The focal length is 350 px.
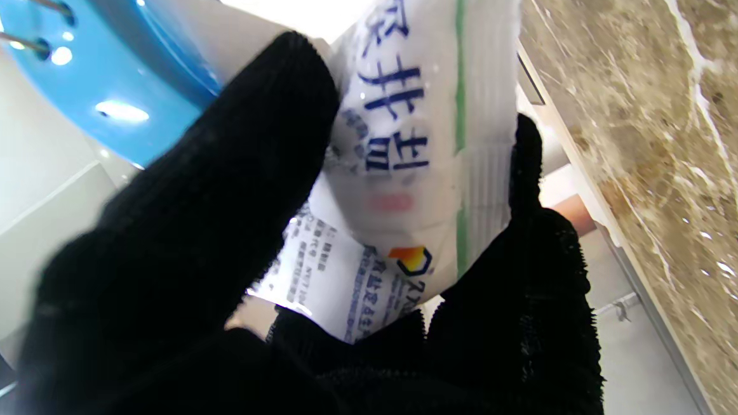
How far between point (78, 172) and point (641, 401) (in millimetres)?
1037

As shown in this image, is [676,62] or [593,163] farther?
[593,163]

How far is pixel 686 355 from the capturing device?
1.560ft

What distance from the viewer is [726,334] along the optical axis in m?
0.35

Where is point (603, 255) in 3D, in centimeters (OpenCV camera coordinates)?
(39.3, 8.1, 58.4)

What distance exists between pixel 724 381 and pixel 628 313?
0.18 m

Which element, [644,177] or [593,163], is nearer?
[644,177]

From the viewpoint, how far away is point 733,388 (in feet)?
1.28

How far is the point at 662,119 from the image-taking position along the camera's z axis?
28.0cm

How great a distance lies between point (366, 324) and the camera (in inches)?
3.56

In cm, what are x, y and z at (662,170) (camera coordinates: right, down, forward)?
(26.7, -3.4, 31.5)

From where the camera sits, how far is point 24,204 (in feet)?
2.00

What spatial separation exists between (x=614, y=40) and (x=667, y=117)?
75 mm

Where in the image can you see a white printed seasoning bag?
(413, 152)

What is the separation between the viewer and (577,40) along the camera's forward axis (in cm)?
33.1

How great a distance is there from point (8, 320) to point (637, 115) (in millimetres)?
1024

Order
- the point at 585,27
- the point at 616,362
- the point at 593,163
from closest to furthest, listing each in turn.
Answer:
the point at 585,27 < the point at 593,163 < the point at 616,362

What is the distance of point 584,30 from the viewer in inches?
12.29
